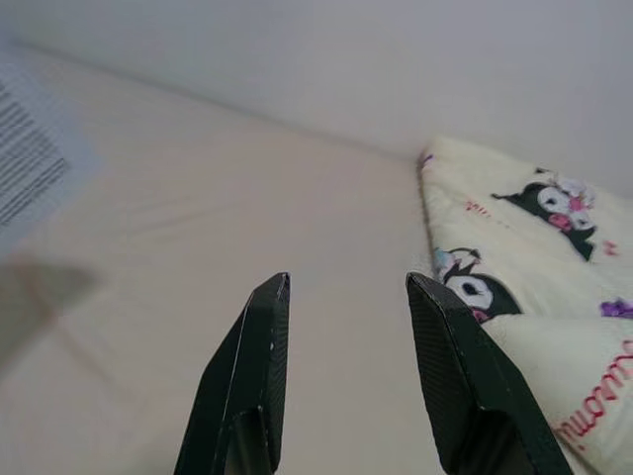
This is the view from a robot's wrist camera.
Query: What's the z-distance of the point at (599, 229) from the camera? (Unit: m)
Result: About 0.790 m.
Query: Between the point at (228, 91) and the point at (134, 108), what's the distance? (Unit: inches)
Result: About 7.9 in.
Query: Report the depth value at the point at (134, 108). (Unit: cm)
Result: Its depth is about 80.9 cm.
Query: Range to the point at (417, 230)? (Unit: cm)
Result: Somewhere near 72.8 cm.
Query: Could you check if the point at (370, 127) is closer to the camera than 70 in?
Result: Yep.
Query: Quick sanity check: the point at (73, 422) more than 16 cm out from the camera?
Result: Yep.
